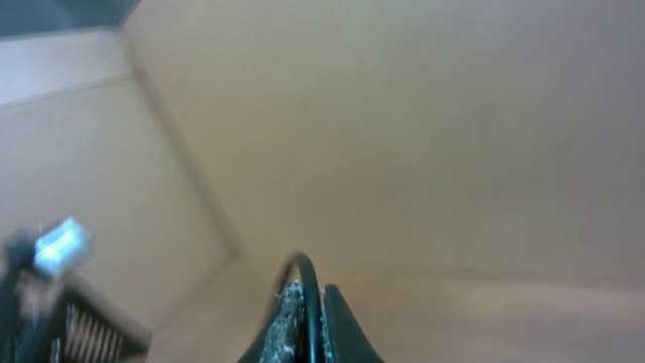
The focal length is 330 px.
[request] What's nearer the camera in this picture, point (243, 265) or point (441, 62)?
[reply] point (441, 62)
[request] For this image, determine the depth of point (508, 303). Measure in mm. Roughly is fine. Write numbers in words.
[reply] five hundred forty-one millimetres
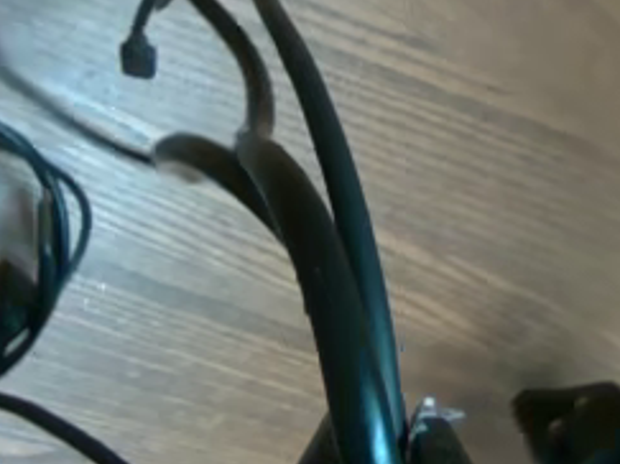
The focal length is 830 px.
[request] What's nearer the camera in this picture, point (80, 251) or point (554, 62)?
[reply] point (80, 251)
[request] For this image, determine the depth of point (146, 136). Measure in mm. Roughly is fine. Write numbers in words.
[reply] four hundred thirty-four millimetres
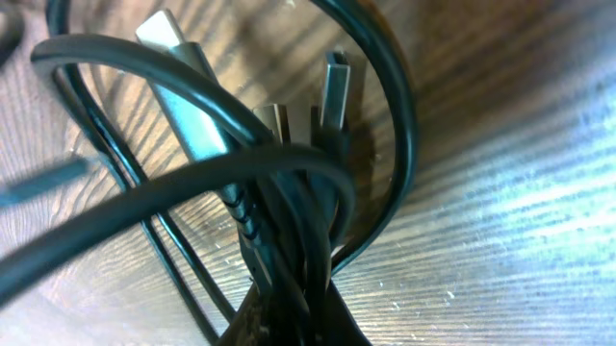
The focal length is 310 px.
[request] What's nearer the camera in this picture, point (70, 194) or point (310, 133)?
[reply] point (310, 133)
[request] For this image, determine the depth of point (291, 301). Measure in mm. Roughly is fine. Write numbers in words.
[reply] sixty-eight millimetres
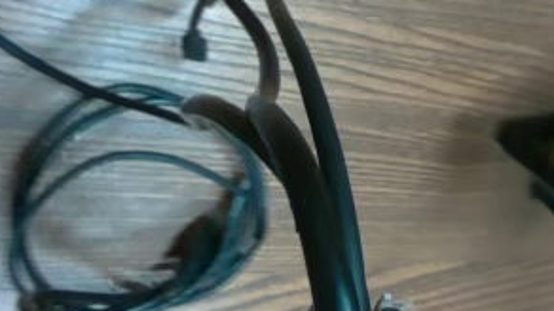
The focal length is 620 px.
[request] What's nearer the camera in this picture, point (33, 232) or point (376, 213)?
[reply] point (33, 232)
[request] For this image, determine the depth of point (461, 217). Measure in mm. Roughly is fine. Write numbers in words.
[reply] four hundred thirty-seven millimetres
